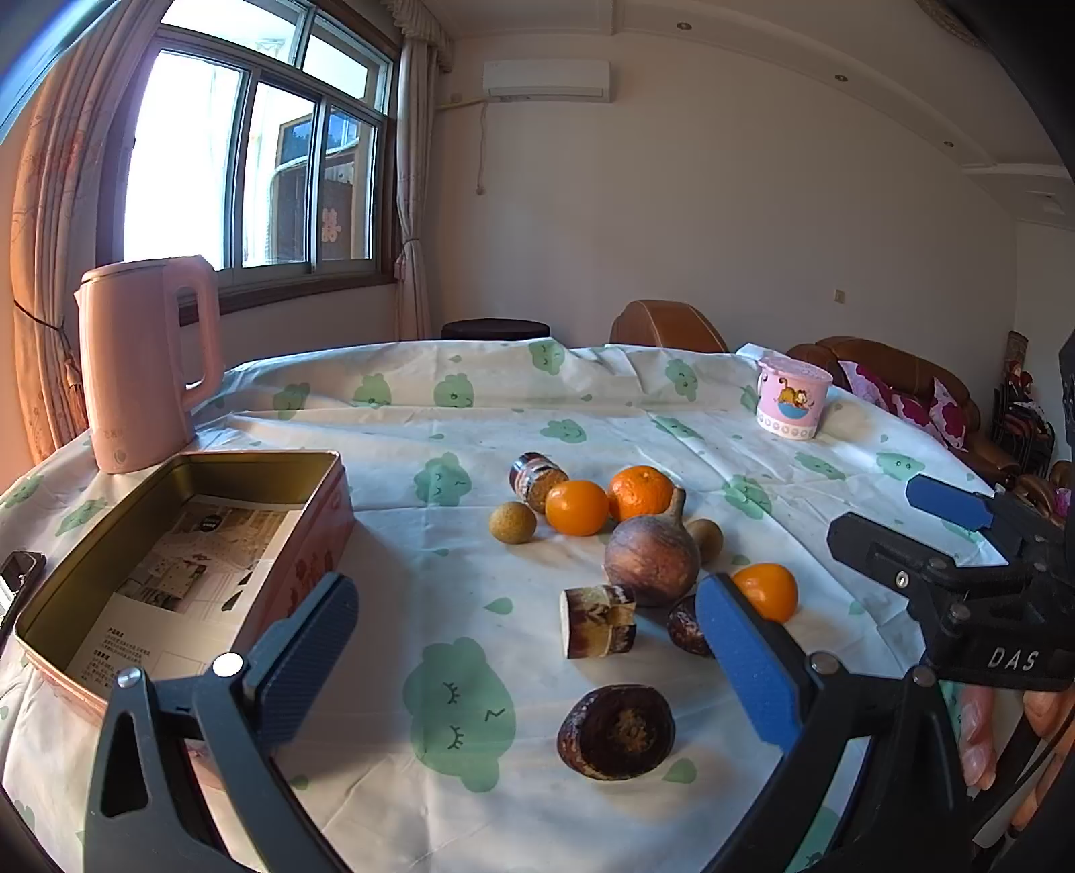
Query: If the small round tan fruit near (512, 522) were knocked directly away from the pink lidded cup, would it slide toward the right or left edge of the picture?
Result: left
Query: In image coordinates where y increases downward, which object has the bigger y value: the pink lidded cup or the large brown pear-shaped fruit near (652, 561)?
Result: the large brown pear-shaped fruit
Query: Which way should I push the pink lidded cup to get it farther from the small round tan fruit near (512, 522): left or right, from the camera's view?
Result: right
